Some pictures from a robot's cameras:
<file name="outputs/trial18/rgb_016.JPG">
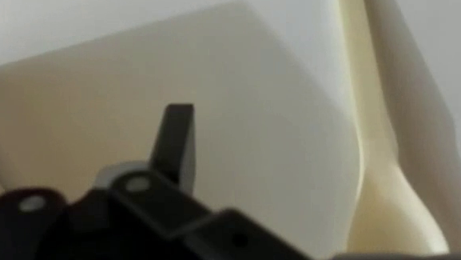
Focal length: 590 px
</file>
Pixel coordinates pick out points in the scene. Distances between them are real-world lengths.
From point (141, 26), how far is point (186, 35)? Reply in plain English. They're about 2 centimeters apart.
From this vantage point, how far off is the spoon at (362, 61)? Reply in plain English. Estimated at 22 centimeters.
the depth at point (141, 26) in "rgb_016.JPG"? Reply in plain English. Looks like 24 centimeters.
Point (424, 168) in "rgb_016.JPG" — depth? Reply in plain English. 22 centimeters, roughly.
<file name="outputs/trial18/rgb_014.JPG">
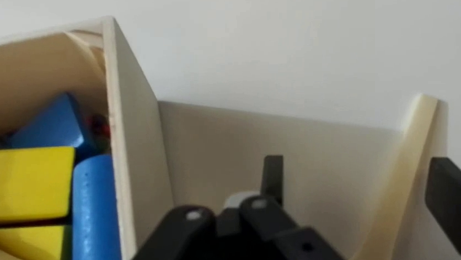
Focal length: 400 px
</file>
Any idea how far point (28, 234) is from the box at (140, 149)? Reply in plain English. Straight line: 5 centimeters.
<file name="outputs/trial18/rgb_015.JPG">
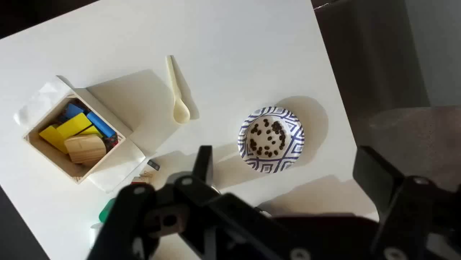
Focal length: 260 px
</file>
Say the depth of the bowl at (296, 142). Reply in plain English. 60 centimeters from the camera.
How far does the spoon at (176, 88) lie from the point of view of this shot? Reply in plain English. 56 centimeters.
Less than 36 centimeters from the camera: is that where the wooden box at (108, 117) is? no
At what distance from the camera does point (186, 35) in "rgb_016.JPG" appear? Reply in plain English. Around 24 centimeters.
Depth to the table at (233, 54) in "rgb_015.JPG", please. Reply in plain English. I'd say 57 centimeters.
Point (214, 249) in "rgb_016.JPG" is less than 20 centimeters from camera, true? yes
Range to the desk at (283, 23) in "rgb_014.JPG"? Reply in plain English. 24 centimeters, roughly.
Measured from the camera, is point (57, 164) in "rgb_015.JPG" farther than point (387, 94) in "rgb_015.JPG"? no
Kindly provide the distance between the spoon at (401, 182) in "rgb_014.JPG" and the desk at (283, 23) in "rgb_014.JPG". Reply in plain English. 12 centimeters
